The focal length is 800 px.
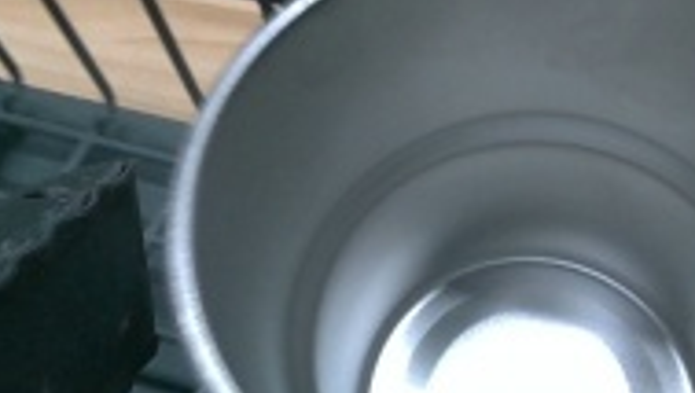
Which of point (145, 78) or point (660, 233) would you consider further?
point (145, 78)

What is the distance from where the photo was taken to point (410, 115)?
113 mm

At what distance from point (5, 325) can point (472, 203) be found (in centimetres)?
7.0

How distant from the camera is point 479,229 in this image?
124 mm

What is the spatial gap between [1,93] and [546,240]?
160mm

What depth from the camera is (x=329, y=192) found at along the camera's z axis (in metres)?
0.11

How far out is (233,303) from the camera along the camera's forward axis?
9.1cm

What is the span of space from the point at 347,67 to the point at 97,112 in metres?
0.12

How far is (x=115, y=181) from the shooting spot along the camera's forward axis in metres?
0.08

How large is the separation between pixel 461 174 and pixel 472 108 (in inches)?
0.43

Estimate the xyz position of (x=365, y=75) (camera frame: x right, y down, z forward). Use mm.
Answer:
(3, -16, 107)

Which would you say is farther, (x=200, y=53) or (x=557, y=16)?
(x=200, y=53)

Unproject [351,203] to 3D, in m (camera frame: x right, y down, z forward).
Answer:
(0.001, 0.001, 0.115)

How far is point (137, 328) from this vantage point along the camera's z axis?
9.0cm

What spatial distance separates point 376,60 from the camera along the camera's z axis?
0.11 meters

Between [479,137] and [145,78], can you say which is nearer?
[479,137]

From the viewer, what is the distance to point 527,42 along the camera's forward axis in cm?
10.7

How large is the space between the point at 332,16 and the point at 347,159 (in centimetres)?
2.5

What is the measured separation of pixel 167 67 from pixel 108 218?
20.3 centimetres

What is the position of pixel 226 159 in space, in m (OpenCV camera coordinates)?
(-0.012, -0.004, 0.086)

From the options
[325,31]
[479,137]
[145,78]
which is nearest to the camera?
[325,31]

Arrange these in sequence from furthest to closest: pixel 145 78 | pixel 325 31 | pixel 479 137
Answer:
pixel 145 78 > pixel 479 137 > pixel 325 31

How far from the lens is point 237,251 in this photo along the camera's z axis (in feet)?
0.32
